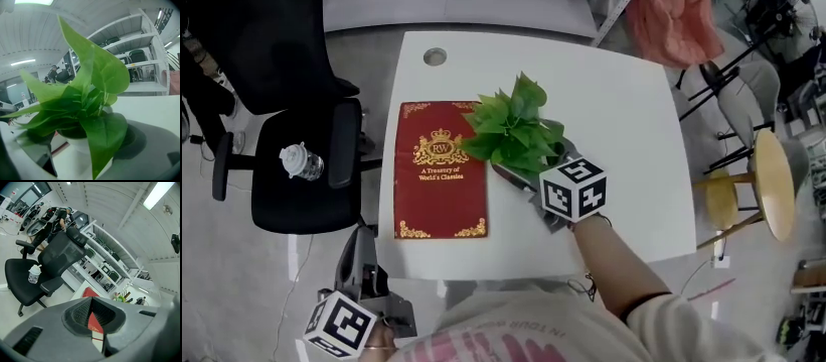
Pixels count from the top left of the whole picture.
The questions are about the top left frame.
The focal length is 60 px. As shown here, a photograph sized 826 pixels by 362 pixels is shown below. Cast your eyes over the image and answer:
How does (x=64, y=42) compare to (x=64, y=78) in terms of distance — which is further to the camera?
(x=64, y=42)

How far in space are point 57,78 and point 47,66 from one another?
3.912 metres

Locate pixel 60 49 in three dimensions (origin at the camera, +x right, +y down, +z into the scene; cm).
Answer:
(-144.4, -207.9, 222.8)

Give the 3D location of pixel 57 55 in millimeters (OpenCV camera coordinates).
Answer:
(-1803, -1995, 2518)

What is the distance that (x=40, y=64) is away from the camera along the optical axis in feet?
8.722

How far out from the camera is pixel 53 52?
2.200 m

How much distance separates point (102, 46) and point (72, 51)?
32.41 inches

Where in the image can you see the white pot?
(75, 143)

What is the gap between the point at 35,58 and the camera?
1855 millimetres

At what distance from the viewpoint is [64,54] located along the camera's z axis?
2650 millimetres

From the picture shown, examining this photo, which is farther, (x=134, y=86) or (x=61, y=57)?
(x=61, y=57)

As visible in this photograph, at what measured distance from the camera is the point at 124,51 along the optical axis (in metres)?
1.093

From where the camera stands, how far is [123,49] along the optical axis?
997 mm

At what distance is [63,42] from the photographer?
1.840 metres

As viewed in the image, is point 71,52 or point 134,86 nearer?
point 134,86

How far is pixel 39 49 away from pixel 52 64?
203.0 centimetres

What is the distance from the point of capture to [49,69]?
3.424 m

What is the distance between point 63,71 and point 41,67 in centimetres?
402.1
